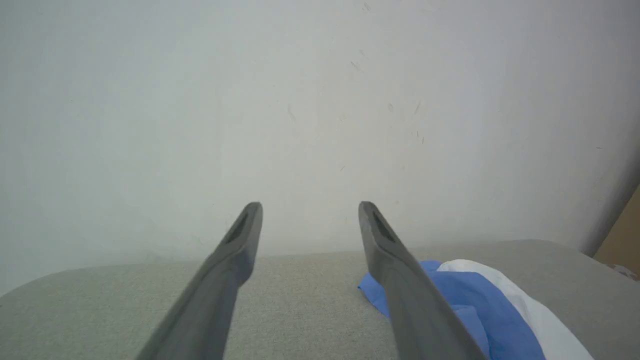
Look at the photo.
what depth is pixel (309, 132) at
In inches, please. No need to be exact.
approximately 19 inches

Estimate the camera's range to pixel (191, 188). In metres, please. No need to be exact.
approximately 0.47 metres

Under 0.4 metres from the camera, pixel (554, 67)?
no

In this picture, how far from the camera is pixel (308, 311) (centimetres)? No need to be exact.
approximately 30 centimetres

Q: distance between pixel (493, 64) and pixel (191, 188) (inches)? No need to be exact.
approximately 27 inches

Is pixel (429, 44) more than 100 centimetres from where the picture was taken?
no

